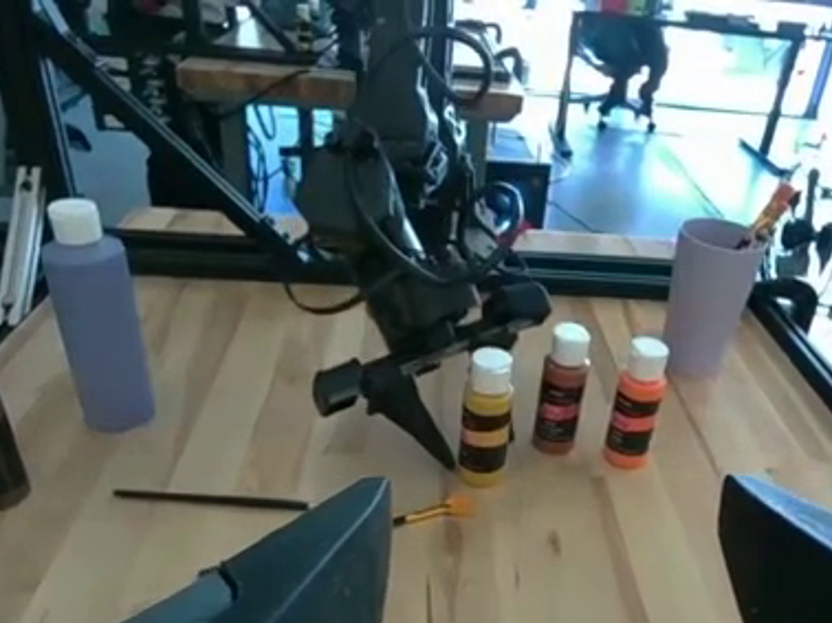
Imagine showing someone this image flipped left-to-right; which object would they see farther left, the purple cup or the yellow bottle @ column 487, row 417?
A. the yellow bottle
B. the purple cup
B

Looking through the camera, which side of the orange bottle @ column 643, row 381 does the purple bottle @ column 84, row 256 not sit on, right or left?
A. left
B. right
B

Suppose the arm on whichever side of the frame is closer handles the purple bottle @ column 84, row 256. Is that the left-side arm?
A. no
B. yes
B

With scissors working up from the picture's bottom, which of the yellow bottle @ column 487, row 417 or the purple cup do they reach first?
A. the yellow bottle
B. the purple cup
A

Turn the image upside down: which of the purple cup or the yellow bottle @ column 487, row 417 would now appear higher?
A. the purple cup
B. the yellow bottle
B

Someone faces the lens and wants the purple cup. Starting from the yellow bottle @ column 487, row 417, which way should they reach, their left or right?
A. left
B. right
A

